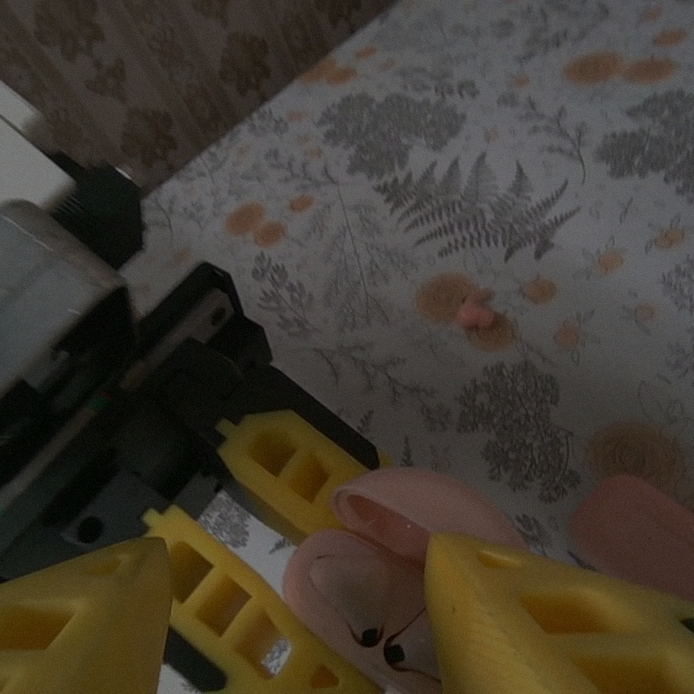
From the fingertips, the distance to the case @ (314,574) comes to 1.0in.
